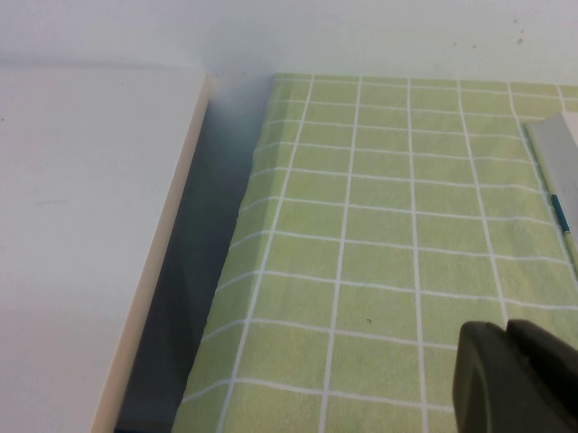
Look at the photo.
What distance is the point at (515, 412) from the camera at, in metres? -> About 0.077 metres
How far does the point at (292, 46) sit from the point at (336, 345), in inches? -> About 12.7 inches
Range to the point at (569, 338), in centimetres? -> About 29.3 centimetres
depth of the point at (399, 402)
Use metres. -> About 0.261 metres
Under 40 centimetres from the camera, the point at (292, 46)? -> Nope
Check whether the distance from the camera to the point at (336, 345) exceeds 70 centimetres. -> Nope
